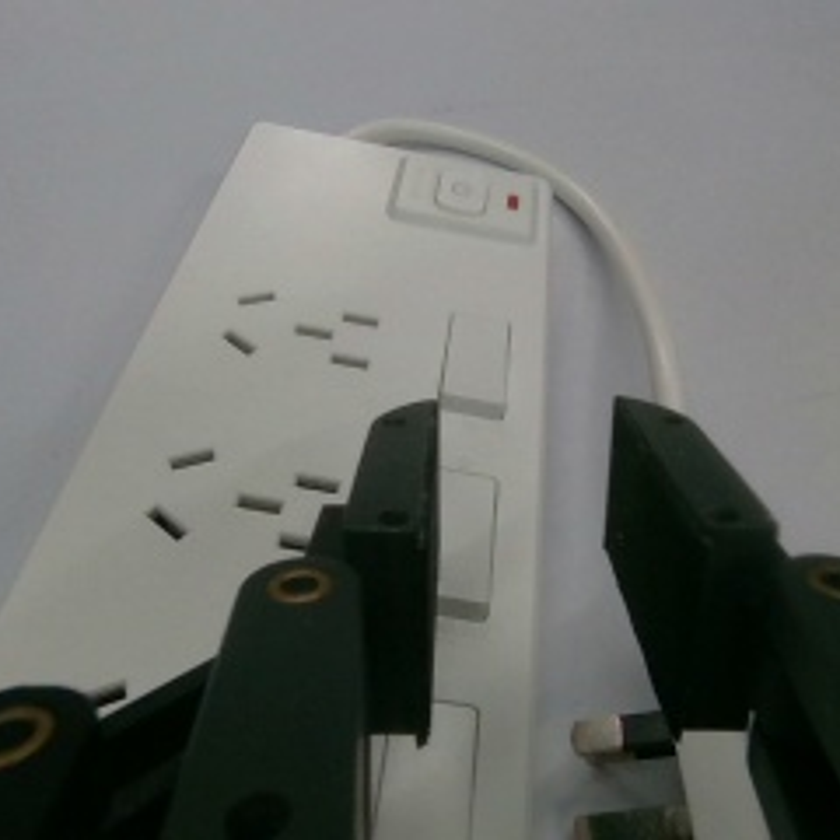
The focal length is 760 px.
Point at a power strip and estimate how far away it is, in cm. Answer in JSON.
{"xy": [351, 306], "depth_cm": 17.0}
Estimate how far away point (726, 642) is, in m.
0.076
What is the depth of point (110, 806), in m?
0.060
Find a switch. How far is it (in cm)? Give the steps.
Pixel: (477, 358)
Opposite edges: (446, 365), (506, 368)
Apparent span = sqrt((506 - 446)^2 + (368 - 365)^2) = 60 px
Physical span: about 1.3 cm
Depth = focal length * physical span / apparent span = 760 * 1.3 / 60 = 16.5 cm
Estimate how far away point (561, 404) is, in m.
0.195
